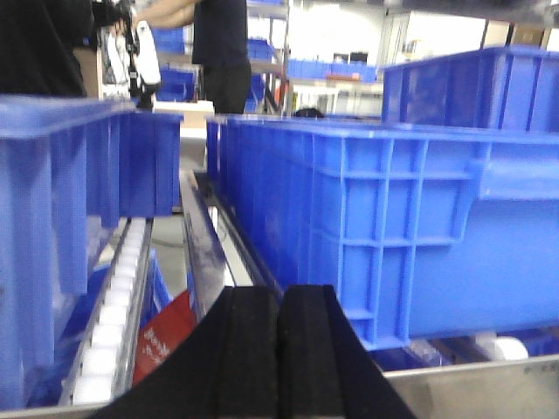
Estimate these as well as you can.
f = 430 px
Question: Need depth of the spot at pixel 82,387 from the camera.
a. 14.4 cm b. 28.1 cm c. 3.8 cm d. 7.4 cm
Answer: b

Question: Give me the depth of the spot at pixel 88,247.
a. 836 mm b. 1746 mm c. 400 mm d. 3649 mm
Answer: c

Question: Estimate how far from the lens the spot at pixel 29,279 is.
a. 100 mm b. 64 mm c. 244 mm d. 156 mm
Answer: c

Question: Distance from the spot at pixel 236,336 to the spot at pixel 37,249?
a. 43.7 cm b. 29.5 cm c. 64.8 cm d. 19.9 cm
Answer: d

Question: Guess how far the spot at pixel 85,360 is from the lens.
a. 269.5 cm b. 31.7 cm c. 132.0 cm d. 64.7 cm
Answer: b

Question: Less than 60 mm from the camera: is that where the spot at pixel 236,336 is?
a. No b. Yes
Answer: a

